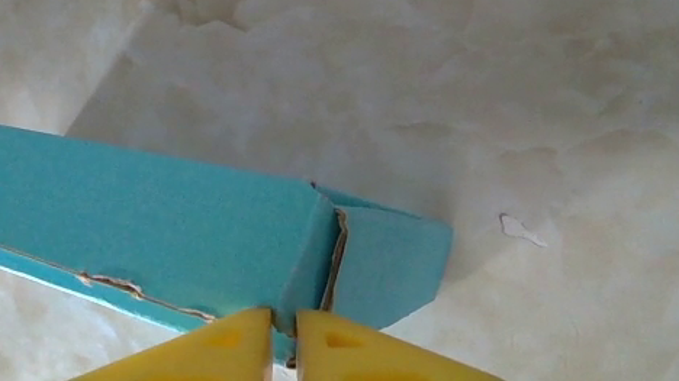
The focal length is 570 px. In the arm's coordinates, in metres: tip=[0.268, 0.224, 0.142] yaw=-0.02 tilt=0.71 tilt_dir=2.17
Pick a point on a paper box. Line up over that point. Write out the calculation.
Paper box: at (173, 241)
Where the gripper would land: (372, 290)
Offset right in the picture ≈ -0.022 m
Offset up in the picture ≈ 0.015 m
Picture right, in the arm's axes = (cos(yaw), sin(yaw)) = (cos(-0.02), sin(-0.02)) = (1.000, -0.020)
Picture up, in the arm's axes = (-sin(yaw), cos(yaw)) = (0.020, 1.000)
Move = offset right × picture right + offset up × picture up = -0.022 × (1.000, -0.020) + 0.015 × (0.020, 1.000) = (-0.022, 0.015) m
Goal = tip + move = (0.268, 0.224) + (-0.022, 0.015) = (0.246, 0.239) m
Length of the move = √((-0.022)² + 0.015²) = 0.027 m
Lined up to begin with (within 0.02 m)? 0.027 ≥ 0.02, so no
